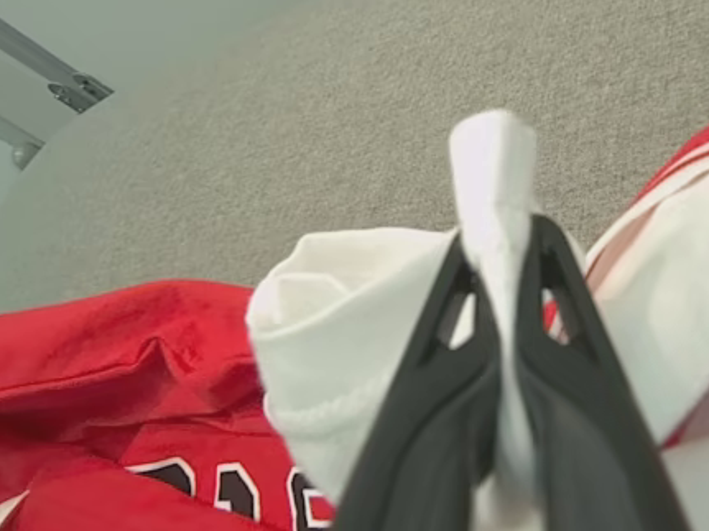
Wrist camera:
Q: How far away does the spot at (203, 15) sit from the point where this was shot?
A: Approximately 95.4 cm.
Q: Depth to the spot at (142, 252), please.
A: Approximately 44.4 cm.
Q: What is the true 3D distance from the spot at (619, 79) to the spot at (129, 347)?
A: Approximately 19.6 cm.
